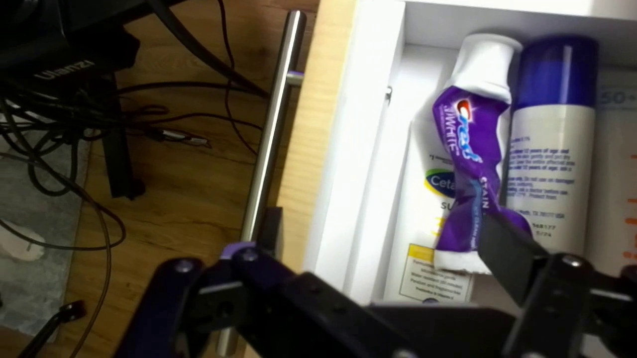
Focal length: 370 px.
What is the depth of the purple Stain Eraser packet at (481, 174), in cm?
18.9
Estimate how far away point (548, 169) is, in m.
0.172
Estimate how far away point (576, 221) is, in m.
0.171
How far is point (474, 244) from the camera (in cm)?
17.9
